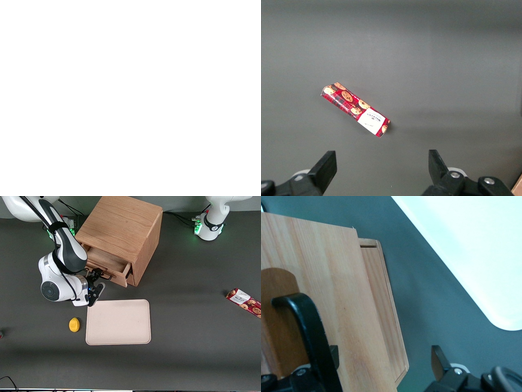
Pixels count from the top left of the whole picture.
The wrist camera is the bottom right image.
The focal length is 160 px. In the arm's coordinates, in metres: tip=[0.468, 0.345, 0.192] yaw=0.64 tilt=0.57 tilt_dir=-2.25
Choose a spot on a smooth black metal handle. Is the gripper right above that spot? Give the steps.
Smooth black metal handle: pixel (310, 330)
Where the gripper would land: (383, 348)
Gap right in the image ~ -0.014 m
Gap up in the image ~ 0.043 m
Image right, in the arm's axes = (cos(yaw), sin(yaw)) = (cos(0.64), sin(0.64)) = (0.802, 0.597)
Image up, in the arm's axes = (-sin(yaw), cos(yaw)) = (-0.597, 0.802)
Move = gap right * image right + gap up * image up = -0.014 * (0.802, 0.597) + 0.043 * (-0.597, 0.802) = (-0.037, 0.026) m
Goal = tip + move = (0.468, 0.345) + (-0.037, 0.026) = (0.431, 0.371) m
Distance to move = sqrt((-0.037)**2 + 0.026**2) = 0.045 m
Lined up (within 0.02 m)? 0.045 >= 0.02, so no
